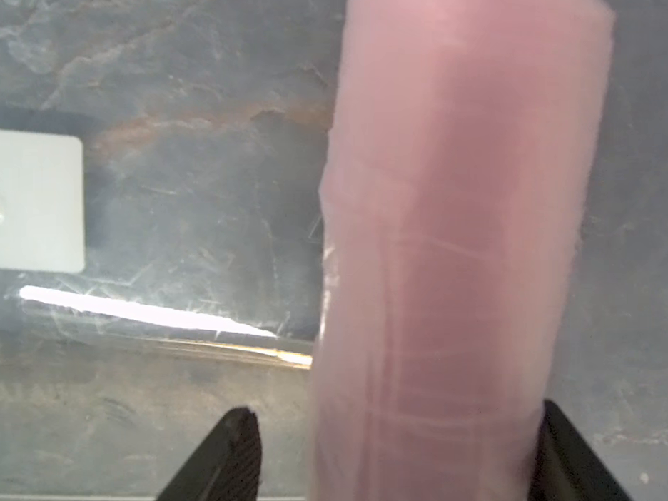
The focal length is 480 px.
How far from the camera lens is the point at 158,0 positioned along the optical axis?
10.7cm

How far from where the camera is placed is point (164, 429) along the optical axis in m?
0.145

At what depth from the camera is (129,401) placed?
14.2 cm

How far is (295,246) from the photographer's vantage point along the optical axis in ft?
0.413

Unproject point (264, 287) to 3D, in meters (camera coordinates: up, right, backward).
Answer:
(-0.008, -0.017, -0.130)

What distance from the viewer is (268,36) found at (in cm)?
10.9

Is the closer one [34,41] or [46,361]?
[34,41]

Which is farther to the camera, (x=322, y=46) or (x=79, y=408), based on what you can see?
(x=79, y=408)

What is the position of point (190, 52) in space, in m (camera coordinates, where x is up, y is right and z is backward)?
(0.043, -0.033, -0.111)

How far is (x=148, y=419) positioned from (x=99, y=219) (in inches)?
2.09

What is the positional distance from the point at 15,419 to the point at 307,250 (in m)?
0.088

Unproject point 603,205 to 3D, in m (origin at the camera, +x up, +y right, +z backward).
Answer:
(0.011, 0.072, -0.120)

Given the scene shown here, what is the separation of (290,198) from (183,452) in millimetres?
74

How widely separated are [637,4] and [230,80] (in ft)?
0.329

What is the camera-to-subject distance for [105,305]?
13.3 centimetres

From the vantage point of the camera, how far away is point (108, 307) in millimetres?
133

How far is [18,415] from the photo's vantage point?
5.66 inches

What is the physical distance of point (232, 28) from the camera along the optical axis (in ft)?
0.356

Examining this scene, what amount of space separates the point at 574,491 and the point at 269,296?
80 mm

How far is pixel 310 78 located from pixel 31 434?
11.6 cm

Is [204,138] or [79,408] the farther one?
[79,408]
